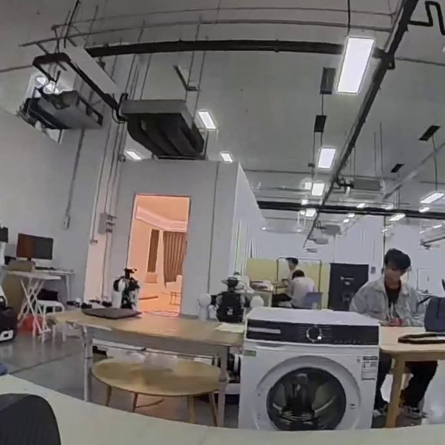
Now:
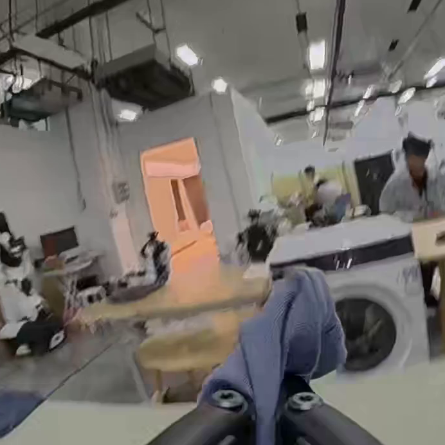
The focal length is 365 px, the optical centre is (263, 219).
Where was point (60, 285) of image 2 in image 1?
[24, 287]
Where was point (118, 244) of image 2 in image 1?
[89, 271]
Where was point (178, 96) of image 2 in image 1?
[188, 155]
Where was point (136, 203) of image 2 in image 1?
[118, 239]
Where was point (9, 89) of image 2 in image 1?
[40, 88]
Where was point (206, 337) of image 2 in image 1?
[164, 374]
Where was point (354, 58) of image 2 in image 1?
[357, 170]
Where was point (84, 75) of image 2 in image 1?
[111, 104]
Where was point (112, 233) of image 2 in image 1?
[87, 259]
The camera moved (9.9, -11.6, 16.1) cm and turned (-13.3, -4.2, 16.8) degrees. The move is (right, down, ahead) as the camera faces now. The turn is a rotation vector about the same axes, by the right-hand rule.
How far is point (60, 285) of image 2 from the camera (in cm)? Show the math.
Match in image 1: (24, 287)
Lens distortion: too large to triangulate
Depth ≈ 440.7 cm
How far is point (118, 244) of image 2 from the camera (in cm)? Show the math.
Match in image 1: (89, 271)
Lens distortion: too large to triangulate
Depth ≈ 613.2 cm
